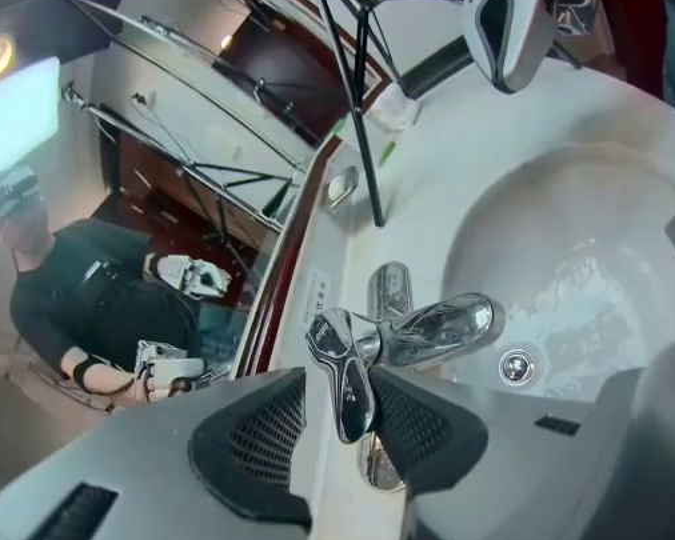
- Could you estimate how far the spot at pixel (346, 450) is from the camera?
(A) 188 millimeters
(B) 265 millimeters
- (A)
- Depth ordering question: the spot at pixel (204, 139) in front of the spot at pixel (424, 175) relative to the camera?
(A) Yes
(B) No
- (B)
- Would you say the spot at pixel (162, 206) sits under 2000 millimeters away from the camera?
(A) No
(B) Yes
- (B)
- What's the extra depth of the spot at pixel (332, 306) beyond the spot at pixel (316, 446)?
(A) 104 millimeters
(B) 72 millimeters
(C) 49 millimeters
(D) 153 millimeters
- (A)
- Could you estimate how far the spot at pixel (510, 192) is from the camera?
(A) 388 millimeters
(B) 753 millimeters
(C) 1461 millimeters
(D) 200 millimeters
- (D)
